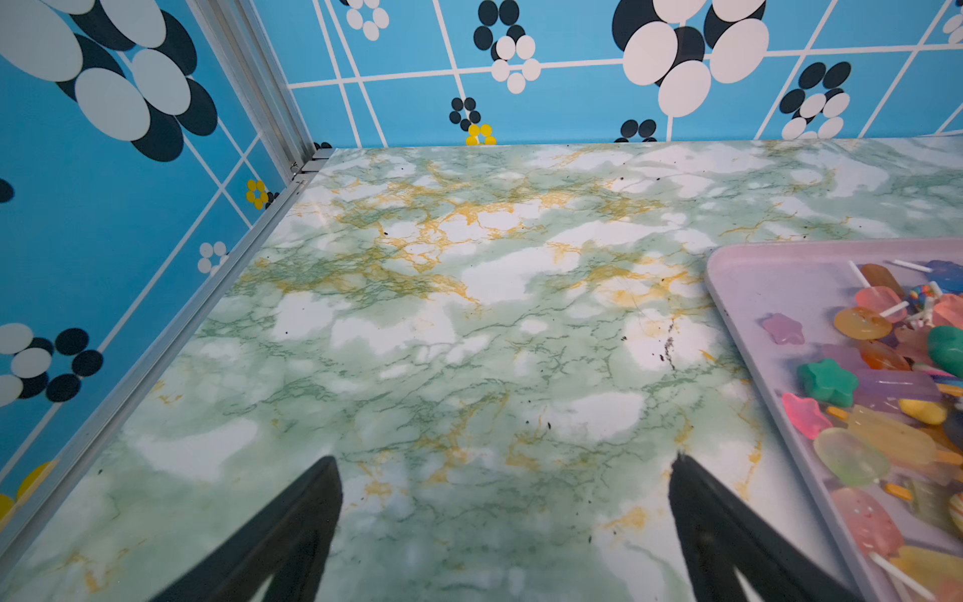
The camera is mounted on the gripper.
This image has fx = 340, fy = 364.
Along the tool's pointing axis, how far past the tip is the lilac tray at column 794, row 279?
6.0 inches
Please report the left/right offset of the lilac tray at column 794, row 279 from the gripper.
right by 8.3 inches
